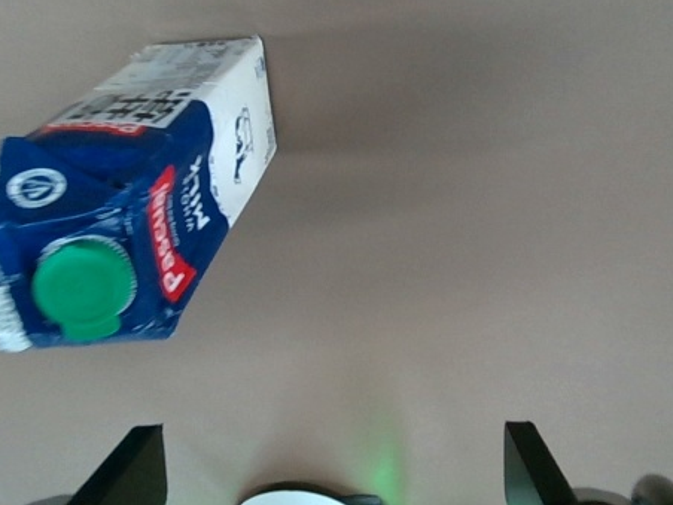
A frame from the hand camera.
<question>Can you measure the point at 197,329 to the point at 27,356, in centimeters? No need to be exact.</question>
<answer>17 cm</answer>
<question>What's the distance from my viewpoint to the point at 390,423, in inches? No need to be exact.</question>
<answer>21 in</answer>
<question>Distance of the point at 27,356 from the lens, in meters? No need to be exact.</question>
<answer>0.54 m</answer>
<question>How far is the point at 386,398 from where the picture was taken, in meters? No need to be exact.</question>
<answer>0.52 m</answer>
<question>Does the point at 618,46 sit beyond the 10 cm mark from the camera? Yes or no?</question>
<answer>Yes</answer>
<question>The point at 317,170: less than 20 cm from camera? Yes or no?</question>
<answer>No</answer>
